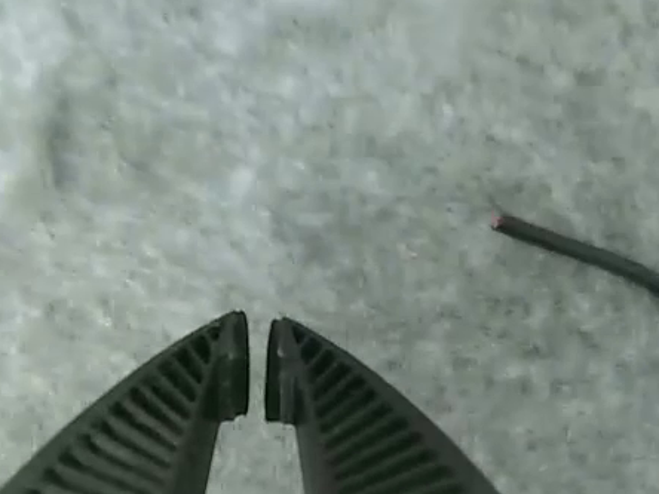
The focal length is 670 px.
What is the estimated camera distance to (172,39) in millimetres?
154

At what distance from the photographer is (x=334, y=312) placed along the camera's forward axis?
16.0 cm

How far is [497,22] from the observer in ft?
0.527

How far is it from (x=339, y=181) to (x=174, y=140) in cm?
4.0

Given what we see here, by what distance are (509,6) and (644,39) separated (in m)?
0.034

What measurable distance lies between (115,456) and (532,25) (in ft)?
0.436

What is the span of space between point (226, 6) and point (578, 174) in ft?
0.305

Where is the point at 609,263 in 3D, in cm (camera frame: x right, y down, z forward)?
(6.7, 0.4, 16.2)

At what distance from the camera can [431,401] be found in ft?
0.533

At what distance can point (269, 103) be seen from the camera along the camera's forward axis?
0.514ft

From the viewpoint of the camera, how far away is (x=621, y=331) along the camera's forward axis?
166 millimetres

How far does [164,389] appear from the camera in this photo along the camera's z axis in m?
0.105

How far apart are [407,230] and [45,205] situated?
85 mm

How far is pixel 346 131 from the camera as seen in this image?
0.158 metres

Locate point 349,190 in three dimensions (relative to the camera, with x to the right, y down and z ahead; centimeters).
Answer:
(0.5, -1.3, 15.9)

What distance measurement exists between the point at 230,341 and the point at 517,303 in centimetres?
7.8

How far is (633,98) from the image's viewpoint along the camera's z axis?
0.538 feet

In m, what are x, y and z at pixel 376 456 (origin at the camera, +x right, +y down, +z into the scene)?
(0.006, 0.029, 0.094)
